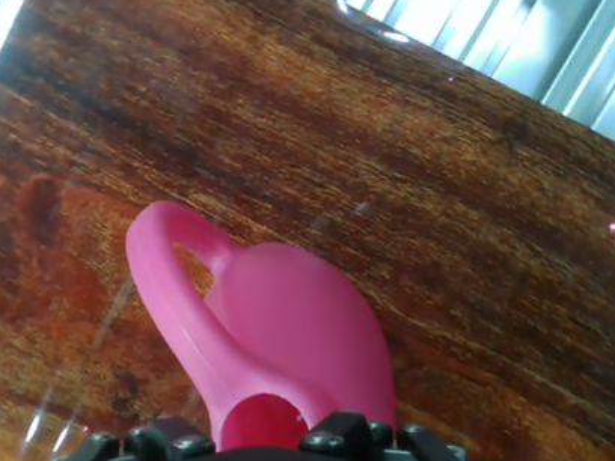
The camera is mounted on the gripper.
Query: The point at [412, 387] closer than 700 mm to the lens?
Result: yes
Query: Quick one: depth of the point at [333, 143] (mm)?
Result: about 515 mm
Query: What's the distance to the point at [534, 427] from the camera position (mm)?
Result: about 522 mm
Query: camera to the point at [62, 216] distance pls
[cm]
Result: about 52.6 cm
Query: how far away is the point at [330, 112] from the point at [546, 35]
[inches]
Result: about 6.4 in
